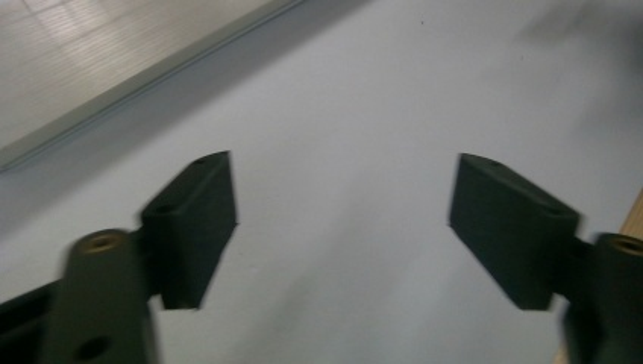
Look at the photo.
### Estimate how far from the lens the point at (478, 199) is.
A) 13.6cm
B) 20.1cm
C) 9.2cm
C) 9.2cm

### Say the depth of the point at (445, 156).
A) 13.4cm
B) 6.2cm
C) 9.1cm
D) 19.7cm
D) 19.7cm

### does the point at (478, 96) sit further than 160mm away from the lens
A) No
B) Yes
B) Yes

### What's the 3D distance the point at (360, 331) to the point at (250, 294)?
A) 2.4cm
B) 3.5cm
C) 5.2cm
C) 5.2cm

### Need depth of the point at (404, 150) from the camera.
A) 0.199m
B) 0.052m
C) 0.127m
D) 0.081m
A) 0.199m

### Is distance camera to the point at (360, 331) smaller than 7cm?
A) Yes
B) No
B) No

